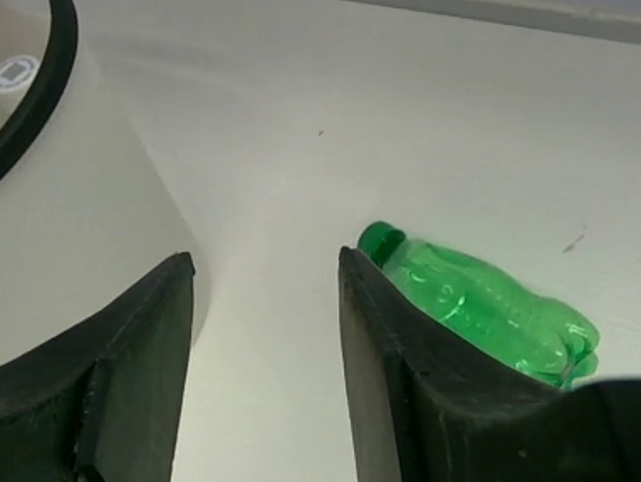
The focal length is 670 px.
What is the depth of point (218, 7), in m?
0.657
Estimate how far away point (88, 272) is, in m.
0.324
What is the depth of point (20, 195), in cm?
26.4
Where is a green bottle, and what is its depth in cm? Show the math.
Pixel: (485, 309)
Endpoints: (358, 240), (597, 366)
Apparent size = √((597 - 358)² + (366 - 240)²) = 270 px
Real size ≈ 15.4 cm
Distance = focal length · real size / apparent size = 670 · 15.4 / 270 = 38.2 cm
